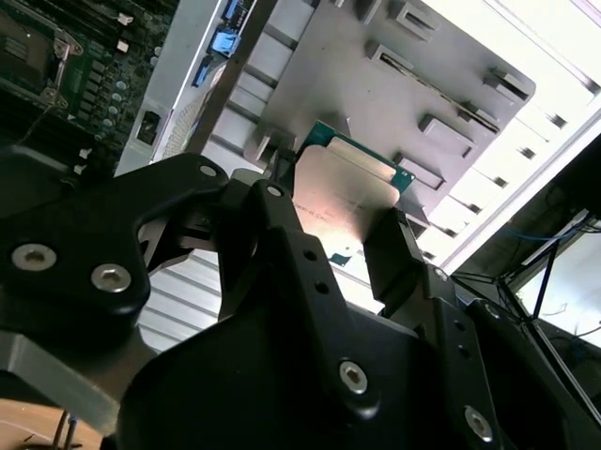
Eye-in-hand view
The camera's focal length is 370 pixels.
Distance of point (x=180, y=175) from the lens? 0.101 m.
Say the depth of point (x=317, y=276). 0.083 m.
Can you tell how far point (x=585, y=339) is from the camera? 1.554 m.
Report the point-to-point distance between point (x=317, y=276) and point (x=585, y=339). 1.962 m.
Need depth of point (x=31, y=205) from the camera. 0.325 m.
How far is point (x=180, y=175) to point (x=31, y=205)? 0.304 m.
